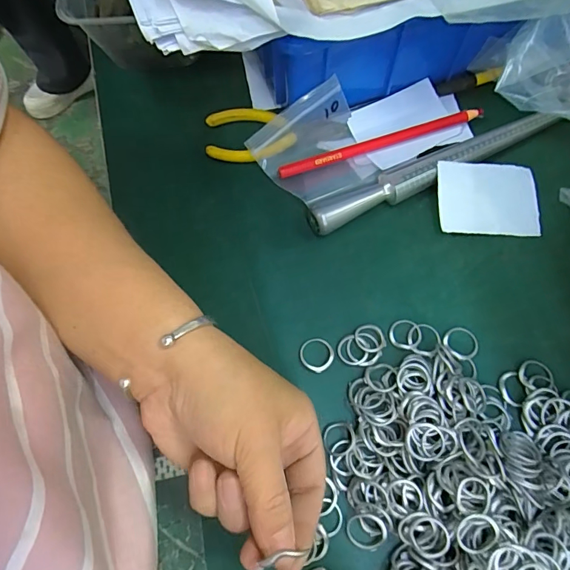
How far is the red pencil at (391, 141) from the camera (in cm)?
31.9
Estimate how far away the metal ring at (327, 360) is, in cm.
27.3
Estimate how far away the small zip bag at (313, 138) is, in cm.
30.5
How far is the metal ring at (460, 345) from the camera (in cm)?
27.4
